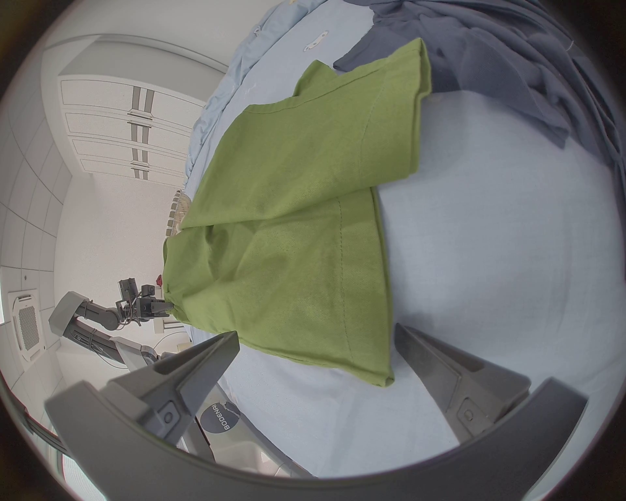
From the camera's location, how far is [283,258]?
0.403ft

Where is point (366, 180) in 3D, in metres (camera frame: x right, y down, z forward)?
(0.028, -0.036, 0.081)

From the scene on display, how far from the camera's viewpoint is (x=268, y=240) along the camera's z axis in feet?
0.433

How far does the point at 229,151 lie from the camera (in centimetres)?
16.7

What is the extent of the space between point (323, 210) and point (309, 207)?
1.1 cm

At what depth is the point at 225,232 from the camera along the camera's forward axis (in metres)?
0.209

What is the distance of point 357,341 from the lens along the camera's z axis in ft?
0.256

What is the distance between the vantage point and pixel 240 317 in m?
0.138

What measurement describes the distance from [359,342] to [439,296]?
4.4cm

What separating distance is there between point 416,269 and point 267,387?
0.182 m

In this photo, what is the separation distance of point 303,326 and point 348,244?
0.055 m

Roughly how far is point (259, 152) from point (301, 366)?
186mm

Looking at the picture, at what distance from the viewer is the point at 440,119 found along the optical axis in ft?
0.202

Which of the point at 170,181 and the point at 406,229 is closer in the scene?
the point at 406,229

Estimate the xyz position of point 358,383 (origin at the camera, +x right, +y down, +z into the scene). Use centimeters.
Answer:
(2.8, 8.0, 8.3)

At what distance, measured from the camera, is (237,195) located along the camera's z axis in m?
0.143

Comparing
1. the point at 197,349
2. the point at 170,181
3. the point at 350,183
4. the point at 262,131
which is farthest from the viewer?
the point at 170,181

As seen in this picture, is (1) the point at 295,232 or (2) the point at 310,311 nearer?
(2) the point at 310,311

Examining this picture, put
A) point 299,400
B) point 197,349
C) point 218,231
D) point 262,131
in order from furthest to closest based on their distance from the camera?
1. point 218,231
2. point 262,131
3. point 299,400
4. point 197,349

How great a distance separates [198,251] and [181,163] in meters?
2.024

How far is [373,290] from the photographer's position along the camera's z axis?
7.9 centimetres

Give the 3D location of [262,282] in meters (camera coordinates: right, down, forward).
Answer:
(-0.039, 0.024, 0.128)

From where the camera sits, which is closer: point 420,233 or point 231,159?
point 420,233
